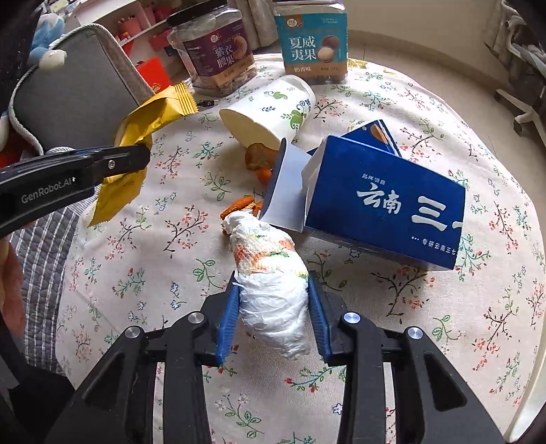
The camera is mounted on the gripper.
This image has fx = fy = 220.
estimated depth of pixel column 322, row 164 ... 11.5 centimeters.
estimated depth of pixel column 385, row 113 ... 21.8 centimeters.
estimated depth of pixel column 355, row 159 ... 11.1 centimeters.
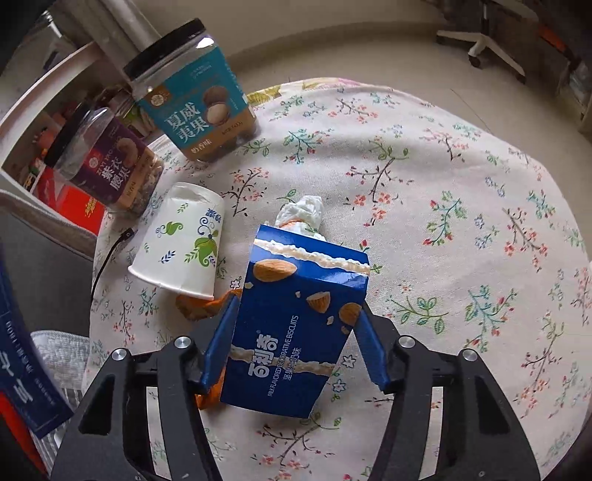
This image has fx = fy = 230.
estimated depth of pixel column 122, row 203 ... 22.6 centimeters.
estimated depth of pixel column 433, row 261 ... 13.9 centimeters.
estimated depth of pixel column 162, row 328 ... 17.9 centimeters.
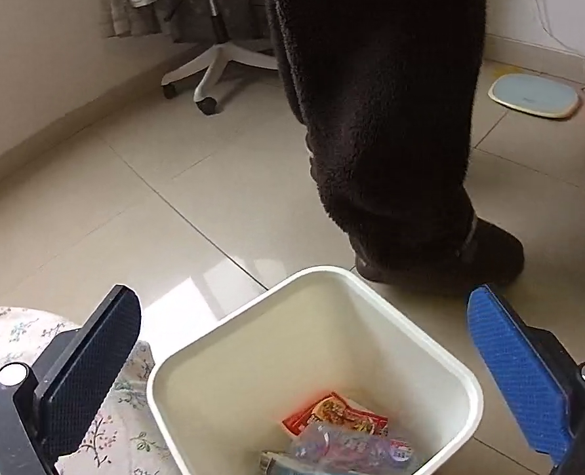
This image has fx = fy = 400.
estimated depth of pixel column 352, row 372 ... 47.7 centimeters.
estimated depth of pixel column 199, row 227 ... 91.3 centimeters.
estimated depth of pixel column 233, row 158 ... 109.0 centimeters.
